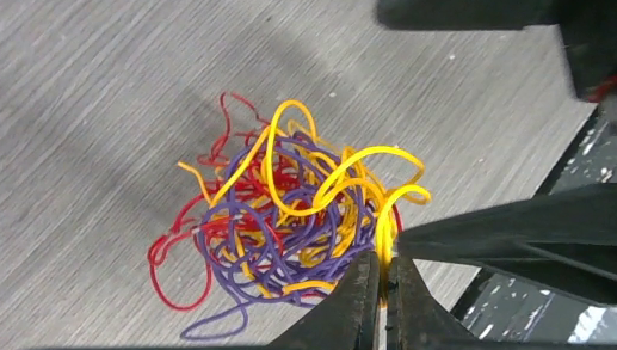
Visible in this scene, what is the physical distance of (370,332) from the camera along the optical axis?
89 millimetres

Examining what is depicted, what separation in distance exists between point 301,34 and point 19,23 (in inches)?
5.61

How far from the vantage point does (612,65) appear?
0.166 metres

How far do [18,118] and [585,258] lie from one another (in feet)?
0.868

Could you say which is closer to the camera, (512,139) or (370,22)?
(370,22)

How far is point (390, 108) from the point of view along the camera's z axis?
0.343 m

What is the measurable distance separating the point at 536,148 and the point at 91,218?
0.312m

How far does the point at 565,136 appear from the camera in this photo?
398 millimetres

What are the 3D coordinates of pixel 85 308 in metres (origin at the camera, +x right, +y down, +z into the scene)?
(-0.117, 0.071, 0.290)

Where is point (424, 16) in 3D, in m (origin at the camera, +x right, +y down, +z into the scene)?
(0.045, -0.061, 0.196)

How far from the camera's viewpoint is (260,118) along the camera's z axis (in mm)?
315

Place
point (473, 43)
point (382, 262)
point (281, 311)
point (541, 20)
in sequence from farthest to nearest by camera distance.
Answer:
point (473, 43) > point (281, 311) > point (541, 20) > point (382, 262)

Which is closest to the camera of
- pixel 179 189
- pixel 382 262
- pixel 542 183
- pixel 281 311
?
pixel 382 262

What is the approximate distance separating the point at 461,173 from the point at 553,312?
0.151 meters

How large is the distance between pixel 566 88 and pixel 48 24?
0.355 meters

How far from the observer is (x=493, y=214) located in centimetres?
14.1

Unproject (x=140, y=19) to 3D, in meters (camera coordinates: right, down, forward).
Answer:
(-0.087, -0.082, 0.292)

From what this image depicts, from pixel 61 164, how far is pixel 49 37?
0.063 meters

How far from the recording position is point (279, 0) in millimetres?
315

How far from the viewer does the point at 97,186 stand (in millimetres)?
289

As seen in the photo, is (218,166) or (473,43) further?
(473,43)

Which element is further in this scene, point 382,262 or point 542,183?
point 542,183

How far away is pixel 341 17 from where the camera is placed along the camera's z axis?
32.8 centimetres
